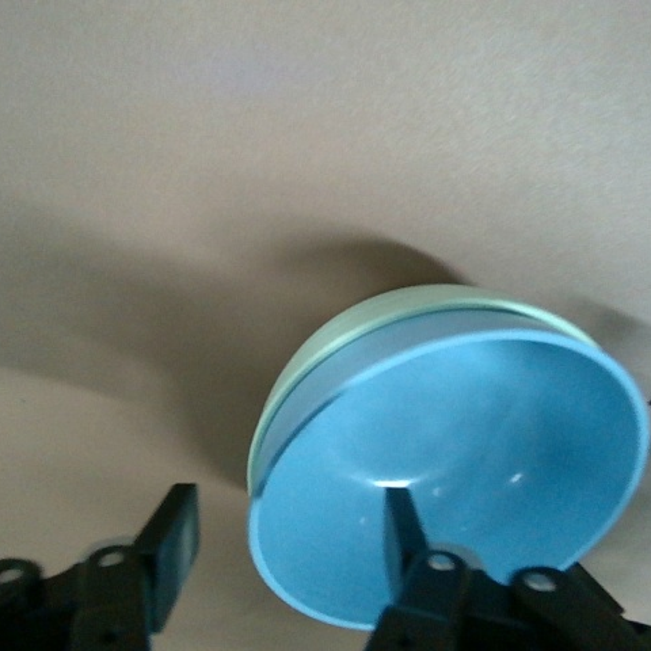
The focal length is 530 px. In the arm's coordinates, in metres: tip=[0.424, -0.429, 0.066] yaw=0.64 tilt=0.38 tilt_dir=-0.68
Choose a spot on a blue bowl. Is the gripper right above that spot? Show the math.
Blue bowl: pixel (482, 463)
Spot straight below the gripper: (286, 478)
Error right in the image ≈ 0.081 m
Error up in the image ≈ -0.020 m, after correcting for the viewing angle (in raw pixels, the point is above the landing spot)
Image right, in the arm's axes = (cos(yaw), sin(yaw)) = (cos(0.64), sin(0.64)) = (0.802, 0.597)
Image up, in the arm's axes = (-sin(yaw), cos(yaw)) = (-0.597, 0.802)
Move = error right * image right + error up * image up = 0.081 * (0.802, 0.597) + (-0.020) * (-0.597, 0.802) = (0.077, 0.032) m
New position = tip + move = (0.424, -0.429) + (0.077, 0.032) = (0.501, -0.397) m
Length of the move = sqrt(0.077^2 + 0.032^2) = 0.083 m
Lined up (within 0.02 m)? 0.083 >= 0.02, so no
